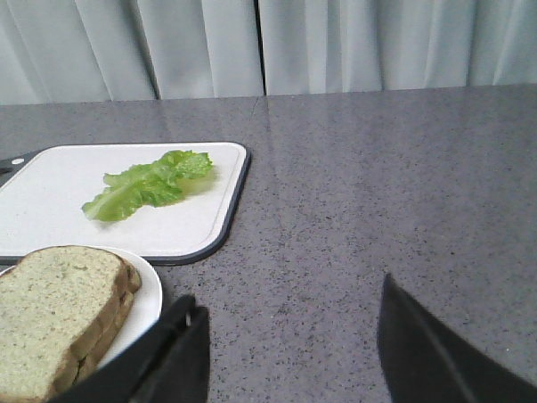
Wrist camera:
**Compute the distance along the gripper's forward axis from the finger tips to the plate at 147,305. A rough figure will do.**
215 mm

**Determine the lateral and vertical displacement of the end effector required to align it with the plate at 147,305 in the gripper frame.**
Left 117 mm; down 137 mm

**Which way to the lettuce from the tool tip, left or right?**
Left

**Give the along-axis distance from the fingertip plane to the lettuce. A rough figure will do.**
379 mm

